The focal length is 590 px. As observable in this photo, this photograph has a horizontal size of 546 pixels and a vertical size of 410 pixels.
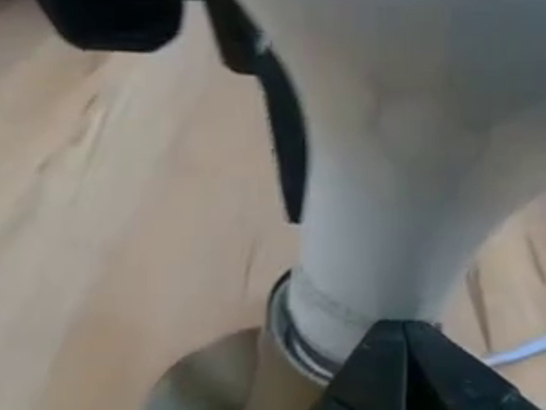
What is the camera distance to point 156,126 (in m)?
0.320

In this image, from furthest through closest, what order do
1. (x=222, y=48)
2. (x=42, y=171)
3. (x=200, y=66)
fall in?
(x=200, y=66) > (x=42, y=171) > (x=222, y=48)

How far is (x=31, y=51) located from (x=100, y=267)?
0.174 metres

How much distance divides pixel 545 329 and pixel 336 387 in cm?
21.2

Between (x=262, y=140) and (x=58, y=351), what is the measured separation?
16.4cm

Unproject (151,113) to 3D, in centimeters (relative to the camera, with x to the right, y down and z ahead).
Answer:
(-6.3, -4.8, 32.9)

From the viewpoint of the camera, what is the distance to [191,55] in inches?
15.37

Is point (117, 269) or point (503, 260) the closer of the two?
point (117, 269)

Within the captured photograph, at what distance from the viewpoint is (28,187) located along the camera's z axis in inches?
10.44

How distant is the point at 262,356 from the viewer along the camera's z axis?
0.219 m

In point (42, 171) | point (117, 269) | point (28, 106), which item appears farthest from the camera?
point (28, 106)

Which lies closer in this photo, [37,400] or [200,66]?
[37,400]

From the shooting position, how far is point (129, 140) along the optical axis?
1.000 feet

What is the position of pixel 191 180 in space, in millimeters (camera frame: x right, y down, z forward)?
(-38, -11, 289)

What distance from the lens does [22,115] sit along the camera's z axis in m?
0.305

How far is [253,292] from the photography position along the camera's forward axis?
0.240 m

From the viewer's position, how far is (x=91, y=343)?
20.8 centimetres

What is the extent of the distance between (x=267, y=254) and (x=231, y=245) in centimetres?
1.6

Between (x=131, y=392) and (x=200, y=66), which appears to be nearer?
(x=131, y=392)

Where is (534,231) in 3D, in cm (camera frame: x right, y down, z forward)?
(14.3, 1.4, 30.6)

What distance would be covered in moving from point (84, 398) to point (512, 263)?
0.203m

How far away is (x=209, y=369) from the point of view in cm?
20.7

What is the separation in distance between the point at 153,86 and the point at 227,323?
6.94 inches
